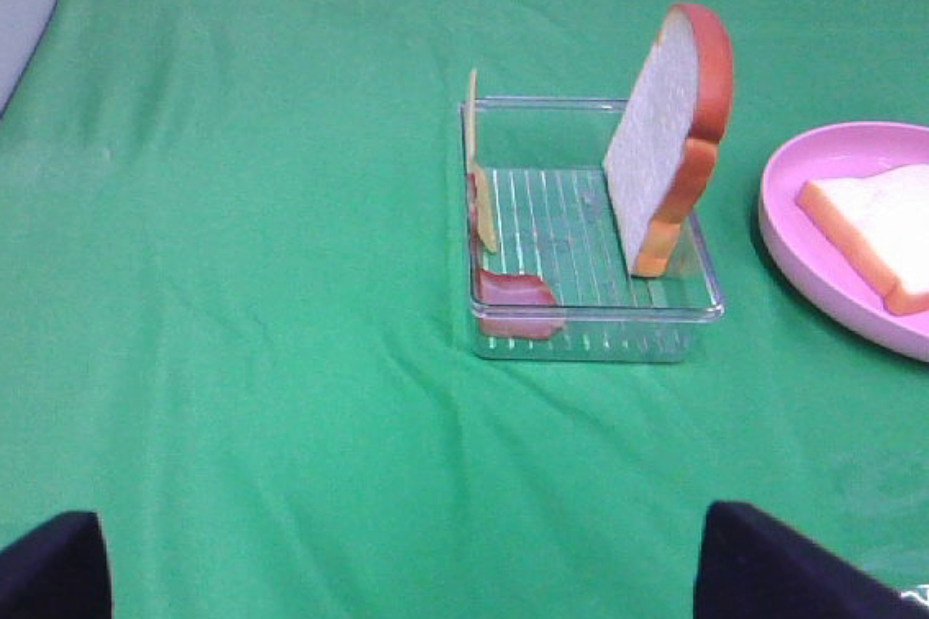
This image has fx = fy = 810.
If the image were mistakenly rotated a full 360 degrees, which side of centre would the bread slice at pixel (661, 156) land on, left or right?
right
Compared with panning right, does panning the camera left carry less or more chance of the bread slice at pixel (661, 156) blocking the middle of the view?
less
